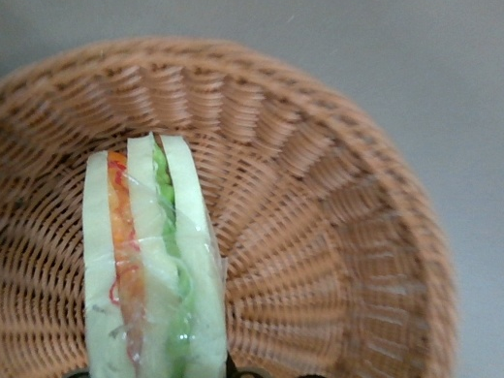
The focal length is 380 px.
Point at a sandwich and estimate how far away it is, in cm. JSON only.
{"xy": [154, 281], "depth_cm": 11.9}
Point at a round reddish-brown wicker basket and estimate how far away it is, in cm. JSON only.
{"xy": [325, 251], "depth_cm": 22.3}
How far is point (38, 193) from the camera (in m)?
0.206
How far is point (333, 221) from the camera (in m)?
0.218
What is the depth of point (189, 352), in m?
0.113
